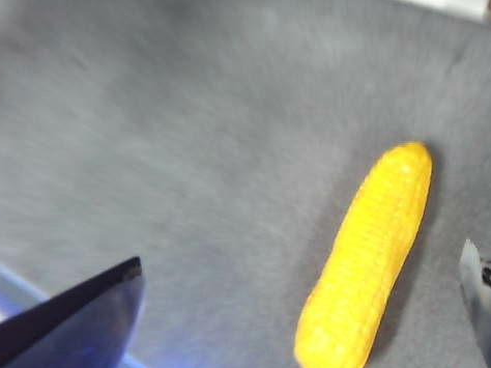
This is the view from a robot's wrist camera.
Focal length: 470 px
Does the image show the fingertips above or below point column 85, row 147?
below
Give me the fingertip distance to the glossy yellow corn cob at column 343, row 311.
101mm
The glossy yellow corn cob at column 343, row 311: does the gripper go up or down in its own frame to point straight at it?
down
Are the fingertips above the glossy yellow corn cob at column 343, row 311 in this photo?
yes
